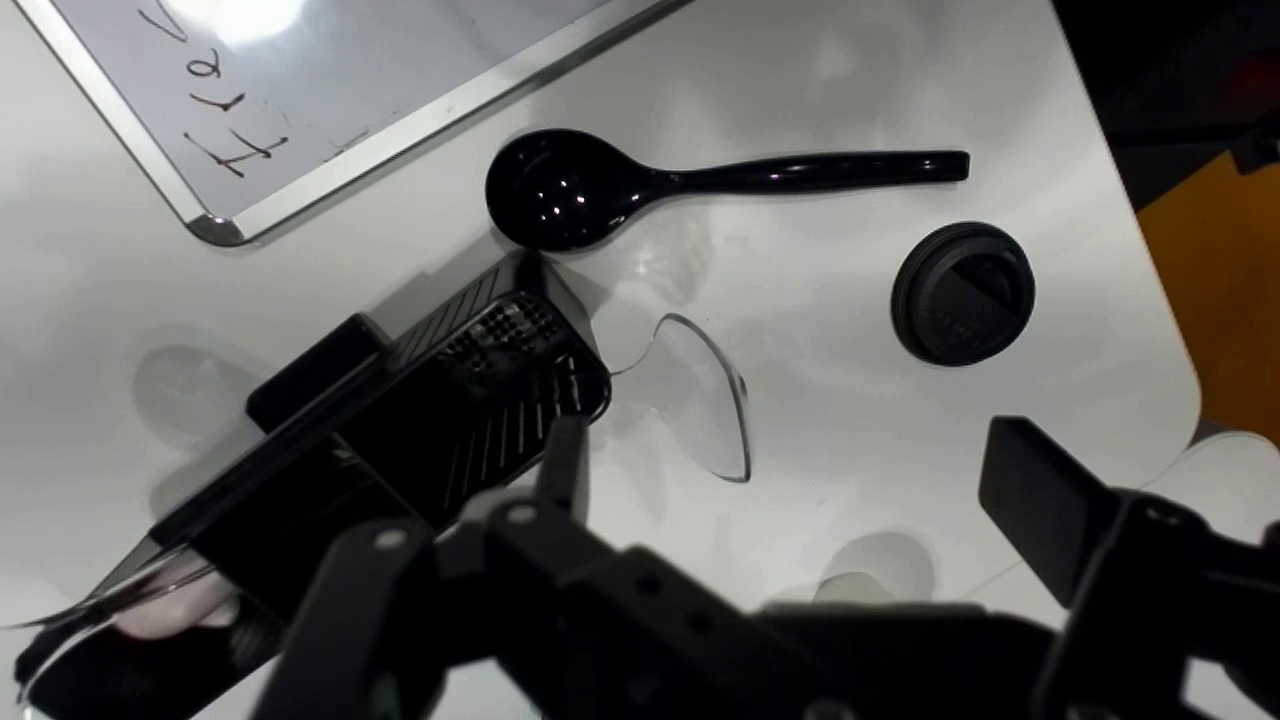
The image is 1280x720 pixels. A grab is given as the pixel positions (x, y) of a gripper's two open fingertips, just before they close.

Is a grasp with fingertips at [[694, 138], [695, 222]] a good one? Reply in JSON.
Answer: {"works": true}

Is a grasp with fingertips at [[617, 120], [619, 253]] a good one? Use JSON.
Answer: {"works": false, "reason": "blocked"}

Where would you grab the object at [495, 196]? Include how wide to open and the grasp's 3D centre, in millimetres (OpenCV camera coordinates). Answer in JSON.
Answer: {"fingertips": [[681, 123], [692, 237]], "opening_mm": 56, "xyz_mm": [20, -91, 368]}

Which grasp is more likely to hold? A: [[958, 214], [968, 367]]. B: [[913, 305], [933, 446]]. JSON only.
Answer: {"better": "A", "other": "finger_hits_object"}

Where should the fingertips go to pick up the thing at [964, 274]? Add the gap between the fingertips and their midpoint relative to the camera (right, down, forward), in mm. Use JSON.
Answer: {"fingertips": [[924, 369], [996, 217]], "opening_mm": 90, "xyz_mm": [173, -37, 404]}

